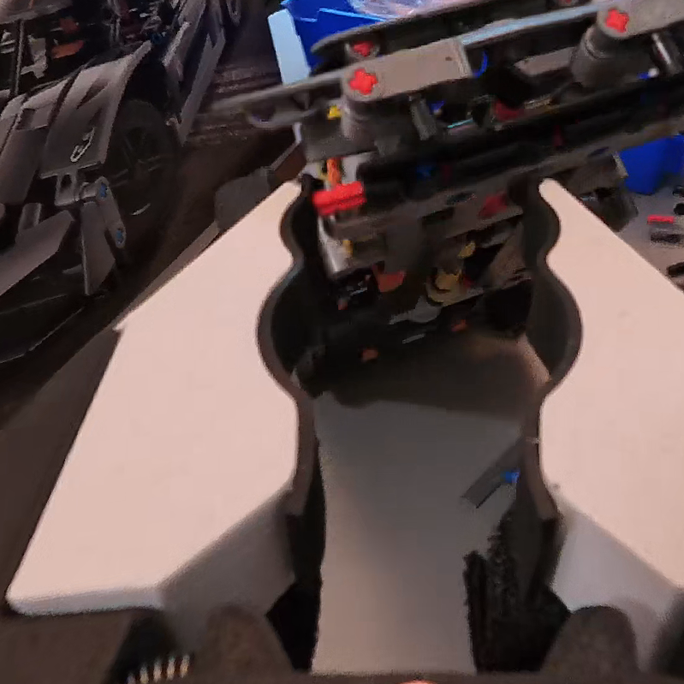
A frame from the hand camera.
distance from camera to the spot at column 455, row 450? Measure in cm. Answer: Roughly 33.5 centimeters.
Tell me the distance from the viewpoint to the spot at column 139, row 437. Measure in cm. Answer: Roughly 8.2 centimeters.
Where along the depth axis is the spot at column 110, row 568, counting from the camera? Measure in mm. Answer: Roughly 70 millimeters.
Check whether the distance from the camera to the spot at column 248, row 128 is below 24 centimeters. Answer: No.
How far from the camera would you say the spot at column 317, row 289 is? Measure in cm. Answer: Roughly 18.1 centimeters.
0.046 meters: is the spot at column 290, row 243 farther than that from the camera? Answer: Yes.
